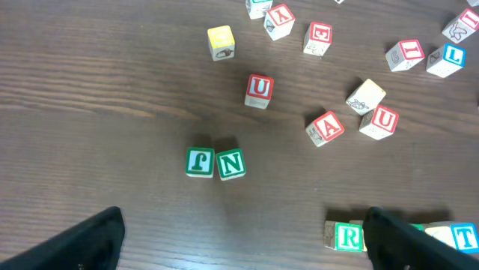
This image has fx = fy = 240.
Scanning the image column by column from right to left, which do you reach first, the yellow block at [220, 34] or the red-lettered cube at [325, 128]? The red-lettered cube.
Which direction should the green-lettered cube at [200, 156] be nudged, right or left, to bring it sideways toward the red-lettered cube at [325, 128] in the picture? Right.
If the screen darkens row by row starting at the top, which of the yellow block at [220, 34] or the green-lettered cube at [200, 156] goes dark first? The yellow block.
